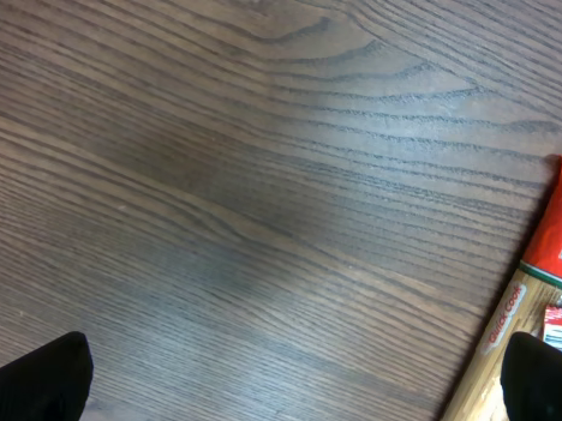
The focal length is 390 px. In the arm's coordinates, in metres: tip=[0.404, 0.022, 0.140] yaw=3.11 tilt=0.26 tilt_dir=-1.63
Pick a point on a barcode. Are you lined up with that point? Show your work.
Barcode: pixel (560, 336)
Spot straight below the gripper: (288, 225)
Error right in the image ≈ 0.151 m
Error up in the image ≈ -0.052 m
Image right, in the arm's axes = (cos(yaw), sin(yaw)) = (cos(3.11), sin(3.11)) = (-1.000, 0.032)
Image up, in the arm's axes = (-sin(yaw), cos(yaw)) = (-0.032, -1.000)
Move = error right · image right + error up · image up = 0.151 · (-1.000, 0.032) + (-0.052) · (-0.032, -1.000) = (-0.149, 0.057) m
New position = tip + move = (0.404, 0.022) + (-0.149, 0.057) = (0.255, 0.079) m
Distance to move = √((-0.149)² + 0.057²) = 0.160 m
Lined up (within 0.02 m)? 0.160 ≥ 0.02, so no
